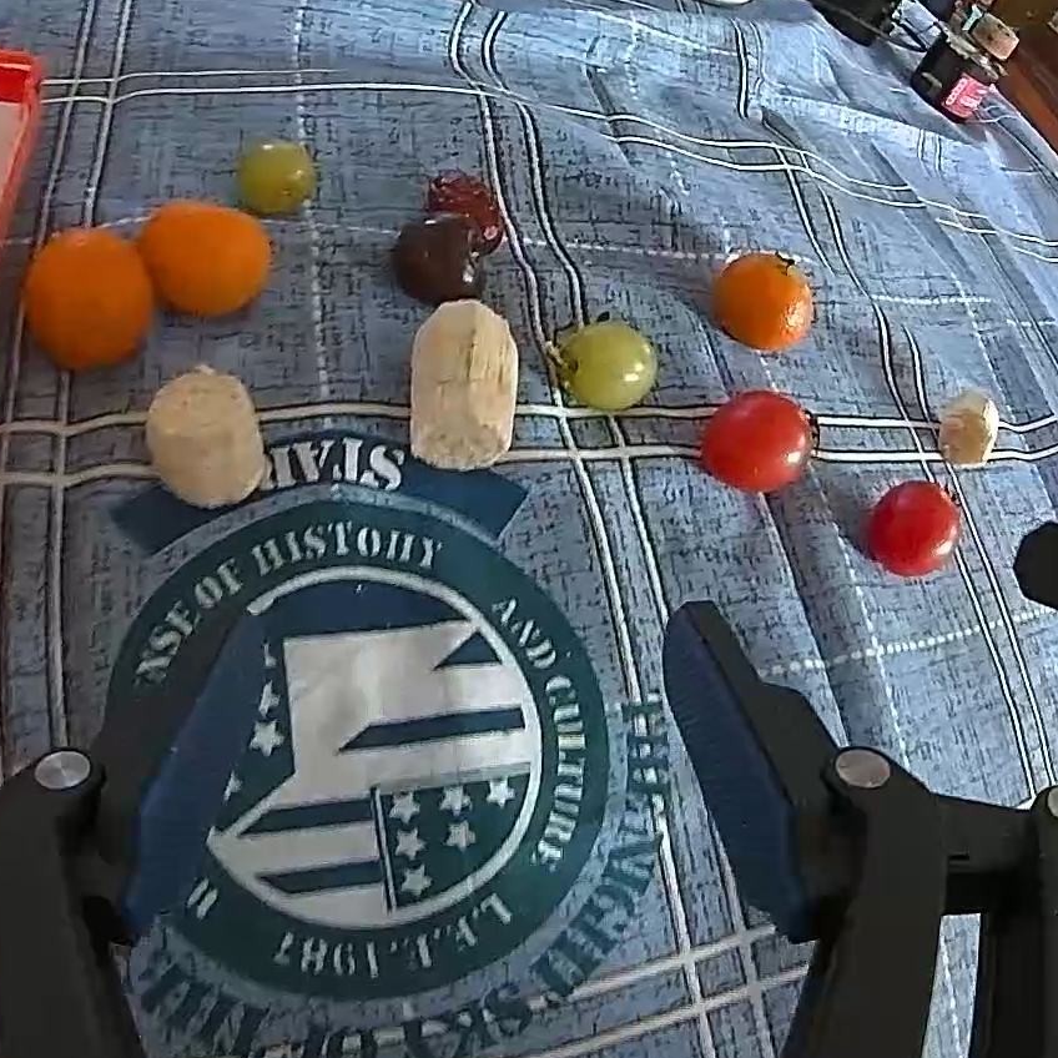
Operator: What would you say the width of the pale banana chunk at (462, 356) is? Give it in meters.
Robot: 0.03 meters.
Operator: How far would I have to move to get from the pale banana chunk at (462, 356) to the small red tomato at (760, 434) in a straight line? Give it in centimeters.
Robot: 9 centimeters.
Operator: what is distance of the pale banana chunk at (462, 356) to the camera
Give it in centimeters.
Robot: 19 centimeters.
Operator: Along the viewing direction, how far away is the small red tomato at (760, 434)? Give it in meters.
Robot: 0.21 meters.
